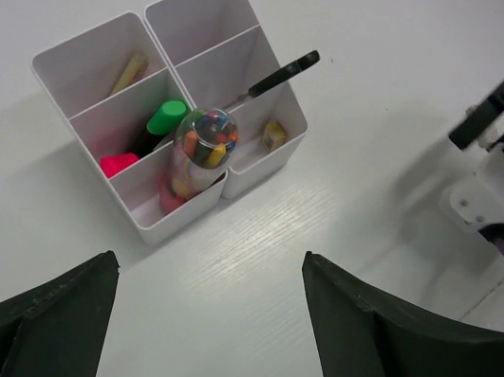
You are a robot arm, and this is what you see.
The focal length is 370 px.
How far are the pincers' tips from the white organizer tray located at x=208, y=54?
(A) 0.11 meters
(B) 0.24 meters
(B)

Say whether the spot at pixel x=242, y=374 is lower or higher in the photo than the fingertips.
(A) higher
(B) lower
(B)

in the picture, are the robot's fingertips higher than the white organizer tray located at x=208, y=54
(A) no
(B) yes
(A)

